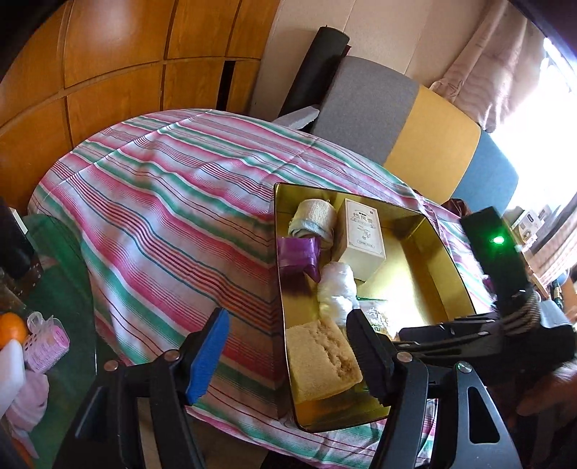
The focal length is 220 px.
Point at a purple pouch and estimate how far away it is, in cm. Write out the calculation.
Pixel: (297, 254)
Endpoints: (277, 259), (318, 259)
Apparent size = 318 − 277 = 41 px
Actual size ≈ 4.2 cm
Distance = focal length × actual size / apparent size = 220 × 4.2 / 41 = 22.5 cm
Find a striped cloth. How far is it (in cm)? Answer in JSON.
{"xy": [165, 199], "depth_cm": 26.9}
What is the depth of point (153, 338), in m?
0.165
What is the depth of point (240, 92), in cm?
97.2
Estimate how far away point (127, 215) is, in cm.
22.8
